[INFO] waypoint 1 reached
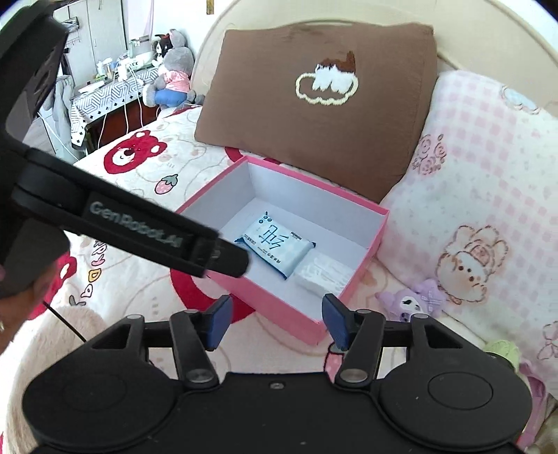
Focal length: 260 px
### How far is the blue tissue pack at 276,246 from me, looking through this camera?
roughly 419 mm

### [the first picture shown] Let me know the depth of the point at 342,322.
roughly 95 mm

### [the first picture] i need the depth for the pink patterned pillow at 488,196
roughly 267 mm

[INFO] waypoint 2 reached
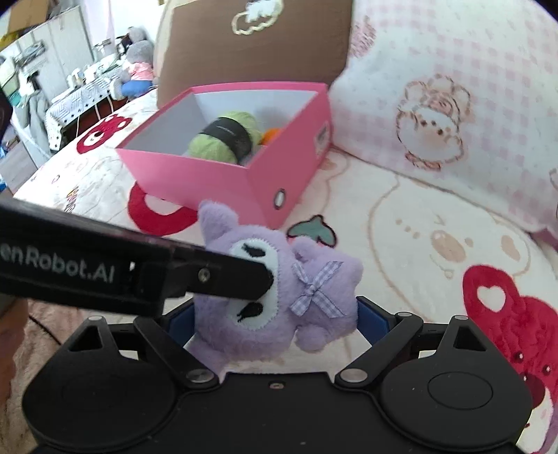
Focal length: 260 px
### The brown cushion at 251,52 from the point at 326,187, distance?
roughly 330 mm

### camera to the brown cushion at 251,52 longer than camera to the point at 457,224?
yes

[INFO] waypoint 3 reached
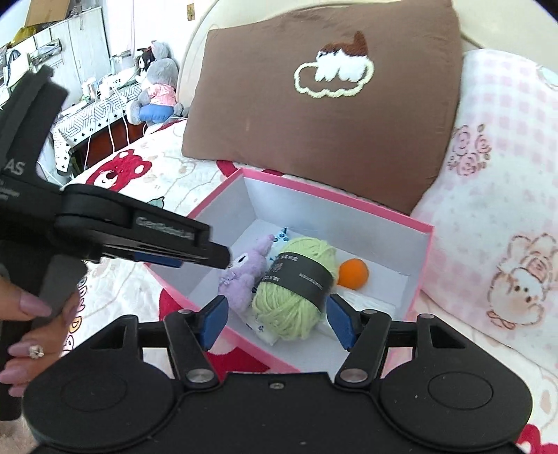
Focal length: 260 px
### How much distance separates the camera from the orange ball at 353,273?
roughly 298 mm

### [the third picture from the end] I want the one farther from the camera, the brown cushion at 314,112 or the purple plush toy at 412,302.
the brown cushion

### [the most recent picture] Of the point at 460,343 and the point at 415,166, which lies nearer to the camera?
the point at 460,343

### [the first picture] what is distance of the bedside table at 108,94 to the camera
roughly 921 mm

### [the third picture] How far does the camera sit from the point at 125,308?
roughly 332 mm

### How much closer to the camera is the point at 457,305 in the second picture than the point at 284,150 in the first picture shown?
317 mm

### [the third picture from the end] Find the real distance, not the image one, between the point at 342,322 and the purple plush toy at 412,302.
roughly 275 mm

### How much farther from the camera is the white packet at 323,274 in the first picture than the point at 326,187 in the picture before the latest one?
53 mm

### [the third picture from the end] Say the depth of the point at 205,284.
roughly 405 mm

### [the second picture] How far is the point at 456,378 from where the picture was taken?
roughly 47 mm

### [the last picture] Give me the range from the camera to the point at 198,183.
roughly 526 mm

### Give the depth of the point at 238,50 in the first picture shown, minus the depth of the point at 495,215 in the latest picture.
320 mm

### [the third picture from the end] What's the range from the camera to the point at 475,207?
roughly 283 mm

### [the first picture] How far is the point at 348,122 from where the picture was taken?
roughly 401 mm

